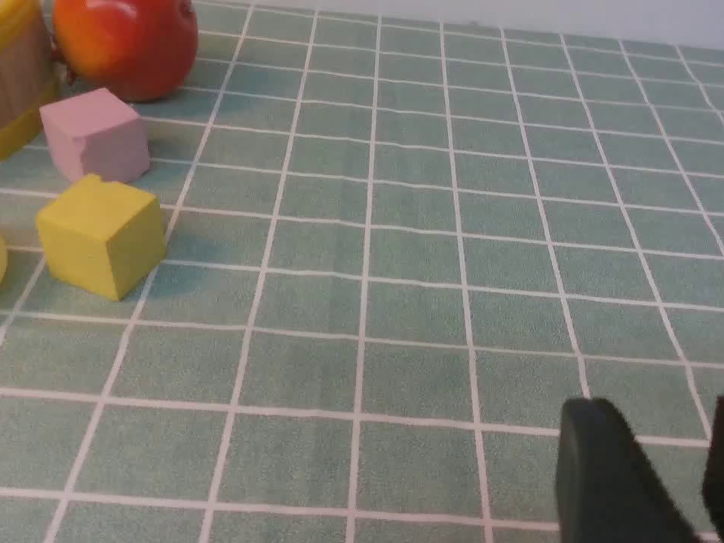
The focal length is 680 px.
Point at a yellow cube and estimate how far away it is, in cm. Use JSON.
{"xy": [100, 223], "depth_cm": 28.0}
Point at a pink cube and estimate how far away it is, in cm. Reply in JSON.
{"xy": [93, 125], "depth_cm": 33.2}
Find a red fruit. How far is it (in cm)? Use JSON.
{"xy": [127, 40], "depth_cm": 36.8}
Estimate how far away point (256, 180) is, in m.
0.371
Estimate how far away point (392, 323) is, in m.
0.304
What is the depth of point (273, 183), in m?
0.370
